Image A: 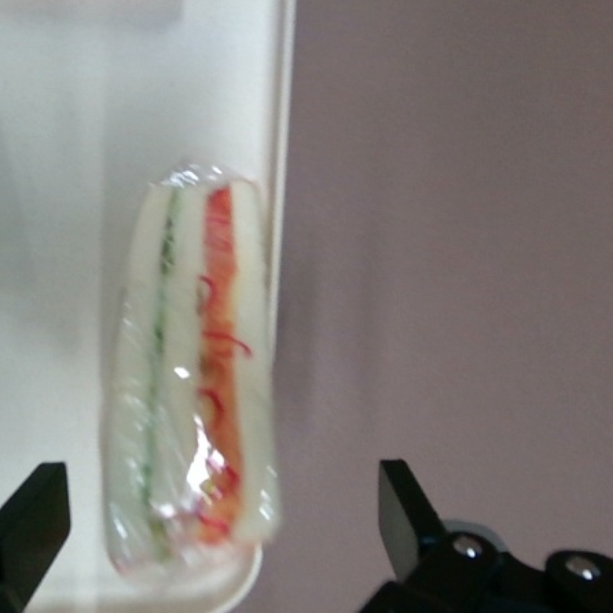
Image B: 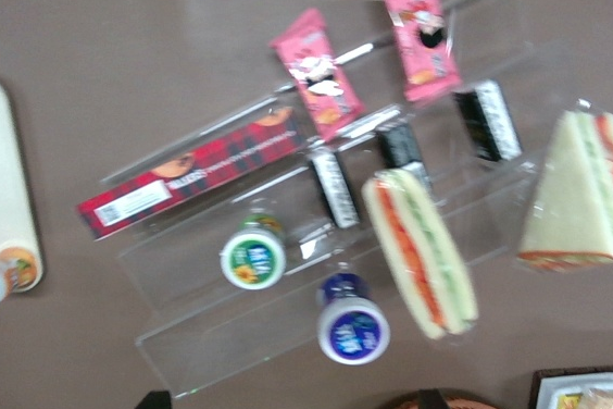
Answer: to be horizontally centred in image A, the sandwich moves right.
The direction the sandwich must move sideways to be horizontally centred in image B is left.
